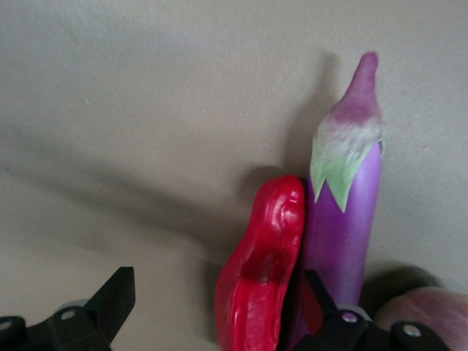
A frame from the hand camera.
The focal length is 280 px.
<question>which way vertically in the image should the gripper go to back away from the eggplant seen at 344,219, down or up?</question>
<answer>Down.</answer>
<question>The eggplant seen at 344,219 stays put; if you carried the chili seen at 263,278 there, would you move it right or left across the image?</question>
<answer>Right.</answer>
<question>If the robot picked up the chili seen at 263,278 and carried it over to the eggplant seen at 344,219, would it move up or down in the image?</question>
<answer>Up.</answer>
